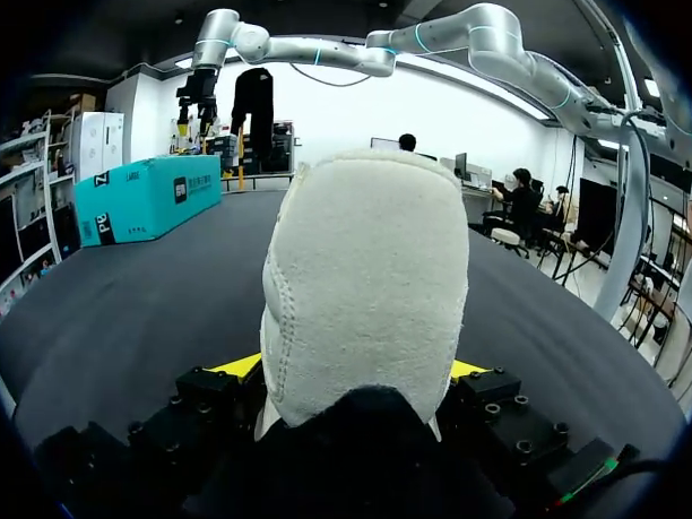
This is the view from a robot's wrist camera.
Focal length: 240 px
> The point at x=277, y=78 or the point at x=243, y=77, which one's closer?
point at x=243, y=77
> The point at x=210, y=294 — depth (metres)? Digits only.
0.21
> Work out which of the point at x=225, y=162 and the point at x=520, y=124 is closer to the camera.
point at x=225, y=162
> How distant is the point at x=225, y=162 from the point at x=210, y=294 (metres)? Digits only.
2.83
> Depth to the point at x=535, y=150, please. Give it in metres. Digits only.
3.18
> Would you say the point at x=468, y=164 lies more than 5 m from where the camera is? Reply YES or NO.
NO
